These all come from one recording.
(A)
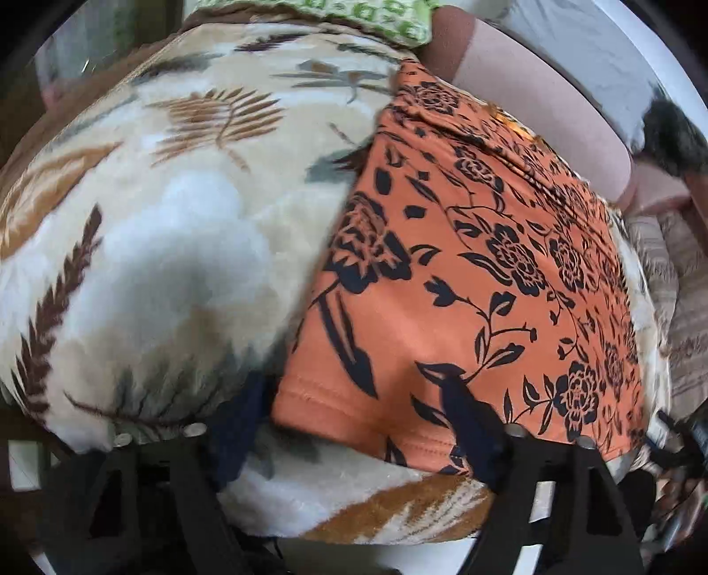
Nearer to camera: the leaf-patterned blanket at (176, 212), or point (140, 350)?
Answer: Point (140, 350).
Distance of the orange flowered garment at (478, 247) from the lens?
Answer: 17.8 centimetres.
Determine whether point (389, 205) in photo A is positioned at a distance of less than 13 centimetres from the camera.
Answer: No.
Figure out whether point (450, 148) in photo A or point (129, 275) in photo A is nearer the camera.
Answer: Point (129, 275) in photo A.
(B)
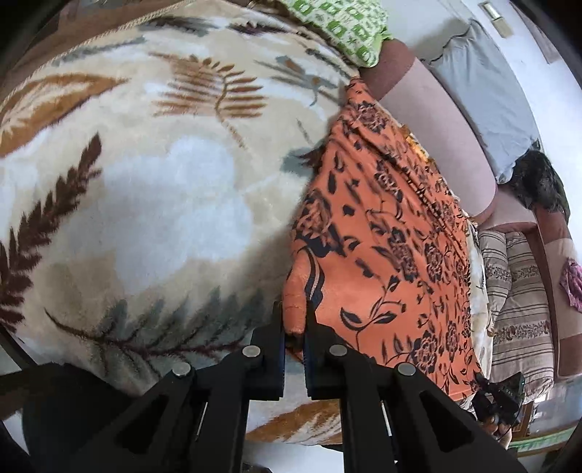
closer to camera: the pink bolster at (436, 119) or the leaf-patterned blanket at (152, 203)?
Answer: The leaf-patterned blanket.
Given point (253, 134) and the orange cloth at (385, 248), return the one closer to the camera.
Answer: Point (253, 134).
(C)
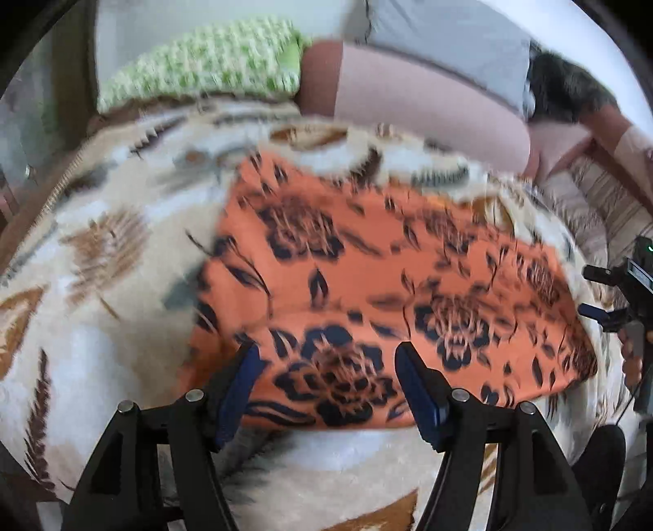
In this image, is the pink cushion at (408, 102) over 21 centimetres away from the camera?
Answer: Yes.
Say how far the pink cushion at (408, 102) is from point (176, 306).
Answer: 61.9 centimetres.
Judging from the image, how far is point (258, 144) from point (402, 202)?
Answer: 23.7 centimetres.
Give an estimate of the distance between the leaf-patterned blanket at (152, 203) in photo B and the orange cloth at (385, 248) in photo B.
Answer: 21.3 centimetres.
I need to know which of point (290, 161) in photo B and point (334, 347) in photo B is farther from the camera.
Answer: Point (290, 161) in photo B.
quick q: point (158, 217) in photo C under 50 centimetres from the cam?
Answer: Yes.
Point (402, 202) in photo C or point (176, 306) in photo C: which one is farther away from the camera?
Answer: Point (402, 202) in photo C.
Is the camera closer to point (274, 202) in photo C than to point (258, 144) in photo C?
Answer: Yes.
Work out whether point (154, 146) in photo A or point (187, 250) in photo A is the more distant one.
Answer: Point (154, 146) in photo A.
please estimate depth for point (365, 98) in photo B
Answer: 31.1 centimetres.
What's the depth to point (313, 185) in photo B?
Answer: 18.4 centimetres.
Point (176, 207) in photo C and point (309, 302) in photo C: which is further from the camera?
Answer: Point (176, 207) in photo C.
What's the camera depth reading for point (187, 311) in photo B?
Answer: 10.8 centimetres.
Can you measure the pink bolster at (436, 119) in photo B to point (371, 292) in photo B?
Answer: 64.3 centimetres.
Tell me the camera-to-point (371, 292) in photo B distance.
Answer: 18.5 centimetres.
